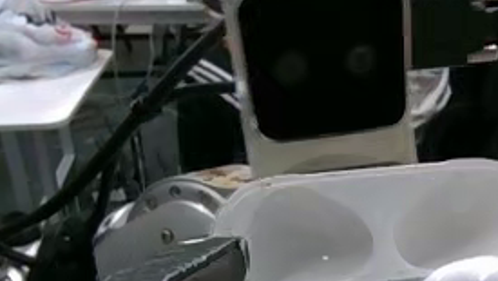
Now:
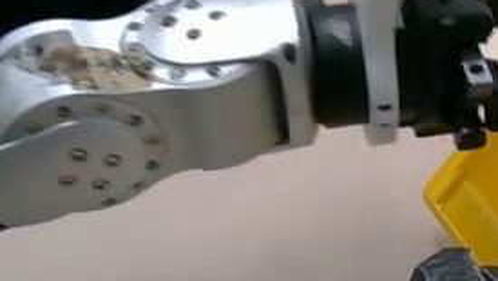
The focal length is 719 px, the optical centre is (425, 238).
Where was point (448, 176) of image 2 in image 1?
out of view
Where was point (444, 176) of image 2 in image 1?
out of view
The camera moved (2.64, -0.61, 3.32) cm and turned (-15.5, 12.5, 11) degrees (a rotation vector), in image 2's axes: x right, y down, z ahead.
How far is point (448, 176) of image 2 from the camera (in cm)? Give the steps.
Match in image 1: out of view, so can't triangulate
Depth ≈ 36.1 cm
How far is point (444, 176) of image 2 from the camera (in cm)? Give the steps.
Match in image 1: out of view, so can't triangulate
Depth ≈ 36.3 cm
